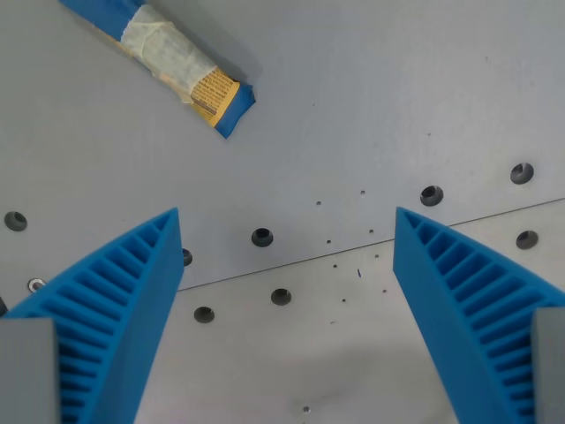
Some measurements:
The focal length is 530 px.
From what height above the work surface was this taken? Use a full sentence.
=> The lens's height over the work surface is 0.390 meters.
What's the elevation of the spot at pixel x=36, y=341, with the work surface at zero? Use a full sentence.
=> Measured up from the work surface, the spot at pixel x=36, y=341 is at 0.317 meters.
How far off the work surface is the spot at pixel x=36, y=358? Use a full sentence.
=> Measured up from the work surface, the spot at pixel x=36, y=358 is at 0.320 meters.
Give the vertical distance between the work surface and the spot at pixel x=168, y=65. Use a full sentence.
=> Measured up from the work surface, the spot at pixel x=168, y=65 is at 0.032 meters.
